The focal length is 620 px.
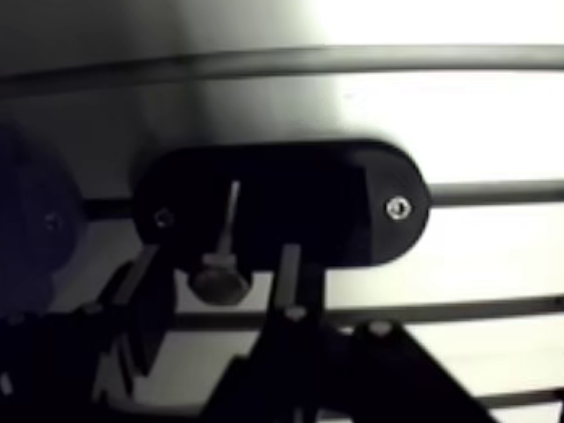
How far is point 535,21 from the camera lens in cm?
18.9

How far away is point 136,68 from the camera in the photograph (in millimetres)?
212

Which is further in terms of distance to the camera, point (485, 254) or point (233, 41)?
point (485, 254)

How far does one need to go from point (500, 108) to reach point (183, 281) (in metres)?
0.13

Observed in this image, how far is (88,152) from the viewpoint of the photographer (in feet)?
0.72

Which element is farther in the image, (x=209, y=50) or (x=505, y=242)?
(x=505, y=242)

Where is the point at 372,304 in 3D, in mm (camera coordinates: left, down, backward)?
(-35, 36, -235)

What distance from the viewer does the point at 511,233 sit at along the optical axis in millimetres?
221

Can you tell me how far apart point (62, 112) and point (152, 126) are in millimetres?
35

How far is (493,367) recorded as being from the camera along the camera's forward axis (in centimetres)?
24.5

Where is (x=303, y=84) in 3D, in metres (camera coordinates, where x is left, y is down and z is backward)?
(-0.007, -0.042, -0.204)

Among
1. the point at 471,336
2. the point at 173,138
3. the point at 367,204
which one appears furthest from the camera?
the point at 471,336

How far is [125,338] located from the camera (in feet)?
0.46

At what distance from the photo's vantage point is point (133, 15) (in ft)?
0.65

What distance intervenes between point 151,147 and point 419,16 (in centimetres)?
10.2

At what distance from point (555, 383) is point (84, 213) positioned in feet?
0.69

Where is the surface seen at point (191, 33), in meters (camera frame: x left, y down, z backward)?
(0.031, -0.059, -0.199)

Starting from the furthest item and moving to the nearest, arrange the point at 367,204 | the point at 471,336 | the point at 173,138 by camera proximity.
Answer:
the point at 471,336 > the point at 173,138 > the point at 367,204

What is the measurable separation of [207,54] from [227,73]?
1.1cm

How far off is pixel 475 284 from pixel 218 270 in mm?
109

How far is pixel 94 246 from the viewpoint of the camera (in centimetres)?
23.4

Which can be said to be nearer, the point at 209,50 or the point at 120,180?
the point at 209,50

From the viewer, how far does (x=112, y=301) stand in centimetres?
14.3
